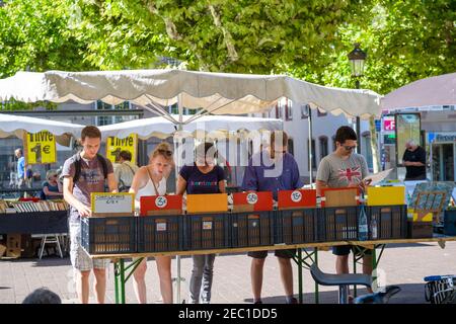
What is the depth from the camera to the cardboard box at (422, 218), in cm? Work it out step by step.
Edges: (407, 214), (432, 218)
True size across the line of sight ≈ 25.2 cm
Apparent size = √((432 - 407)² + (218 - 214)²) = 25 px
Focal length ≈ 930 px
Depth = focal length · true size / apparent size = 930 · 25.2 / 25 = 937.4 cm
